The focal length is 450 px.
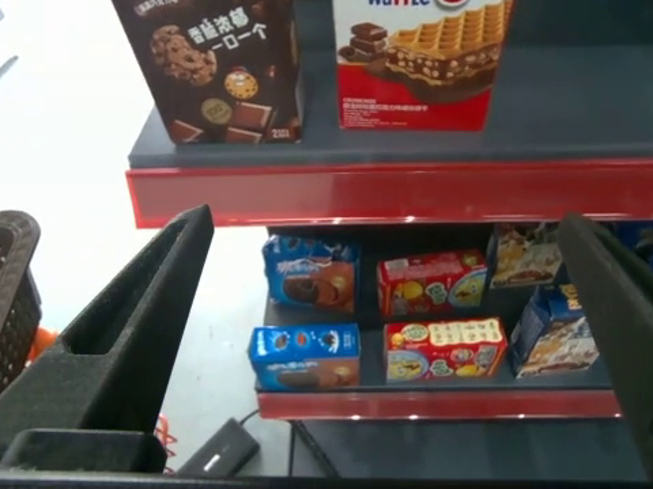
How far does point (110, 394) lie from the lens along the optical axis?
0.253ft

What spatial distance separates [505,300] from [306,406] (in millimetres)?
324

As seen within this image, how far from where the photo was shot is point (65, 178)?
57.82 inches

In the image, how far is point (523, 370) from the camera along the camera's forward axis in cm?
54.9

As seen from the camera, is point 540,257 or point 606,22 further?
point 540,257

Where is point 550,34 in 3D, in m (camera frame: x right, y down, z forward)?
(0.189, -0.178, 0.365)

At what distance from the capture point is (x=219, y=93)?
10.58 inches

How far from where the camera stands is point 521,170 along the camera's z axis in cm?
27.7

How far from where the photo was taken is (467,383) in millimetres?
558

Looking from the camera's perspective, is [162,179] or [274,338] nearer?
[162,179]

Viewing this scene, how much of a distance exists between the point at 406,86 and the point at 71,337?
0.775 feet

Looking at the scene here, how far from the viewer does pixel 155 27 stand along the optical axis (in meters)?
0.241

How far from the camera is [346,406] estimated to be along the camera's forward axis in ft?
1.898

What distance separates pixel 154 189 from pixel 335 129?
0.410 feet

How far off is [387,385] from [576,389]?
241 mm

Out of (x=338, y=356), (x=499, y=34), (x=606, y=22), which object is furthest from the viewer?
(x=338, y=356)

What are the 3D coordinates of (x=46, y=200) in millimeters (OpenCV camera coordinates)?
(-869, -138, 1422)

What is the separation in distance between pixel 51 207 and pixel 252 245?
0.646m

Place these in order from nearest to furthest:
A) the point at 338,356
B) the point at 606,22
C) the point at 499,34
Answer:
the point at 499,34 → the point at 606,22 → the point at 338,356

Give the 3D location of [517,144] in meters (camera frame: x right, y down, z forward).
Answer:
(0.123, -0.064, 0.279)

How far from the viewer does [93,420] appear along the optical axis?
0.072 m

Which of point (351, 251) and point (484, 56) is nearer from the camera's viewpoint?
point (484, 56)

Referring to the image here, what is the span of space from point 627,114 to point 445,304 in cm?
38.0
